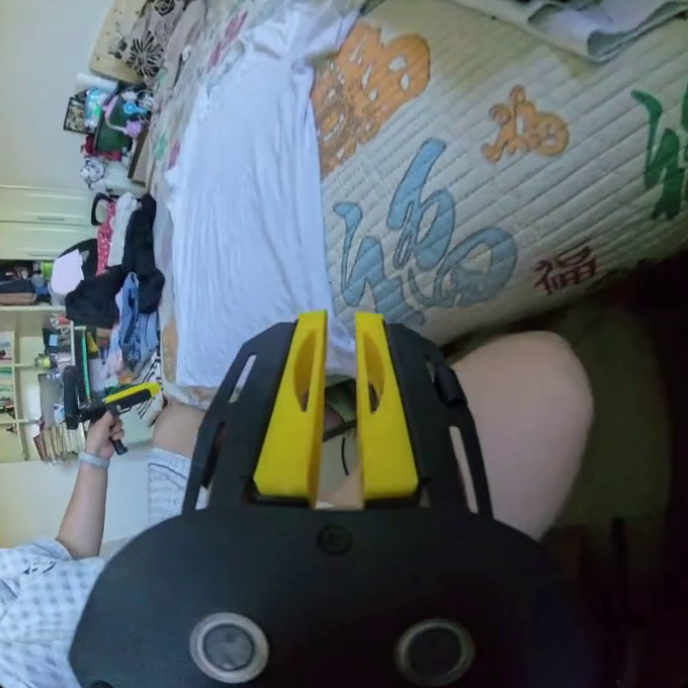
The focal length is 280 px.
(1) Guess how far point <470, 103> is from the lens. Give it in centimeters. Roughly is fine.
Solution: 12 cm
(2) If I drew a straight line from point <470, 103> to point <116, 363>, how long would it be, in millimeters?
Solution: 849 mm
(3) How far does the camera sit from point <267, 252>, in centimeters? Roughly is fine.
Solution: 27 cm
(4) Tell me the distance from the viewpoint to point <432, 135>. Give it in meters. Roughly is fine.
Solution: 0.14 m
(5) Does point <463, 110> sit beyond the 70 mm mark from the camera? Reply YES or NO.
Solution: YES
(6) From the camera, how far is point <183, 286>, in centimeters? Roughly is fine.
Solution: 47 cm
